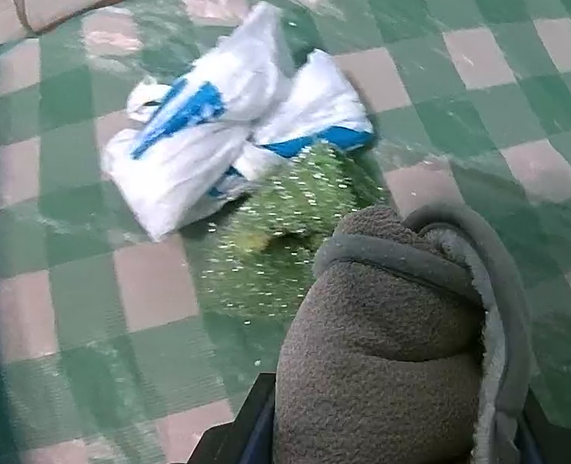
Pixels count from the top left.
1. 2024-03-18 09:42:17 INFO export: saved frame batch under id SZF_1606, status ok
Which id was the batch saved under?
The batch was saved under id SZF_1606.
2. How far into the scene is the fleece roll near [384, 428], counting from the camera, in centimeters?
9.1
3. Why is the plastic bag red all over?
The plastic bag isn't red; it is white with blue markings.
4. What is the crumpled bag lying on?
The checkered surface
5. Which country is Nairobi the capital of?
Kenya
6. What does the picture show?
A rolled grey fabric item, a crumpled plastic bag and a fuzzy green object lie on a checkered surface.
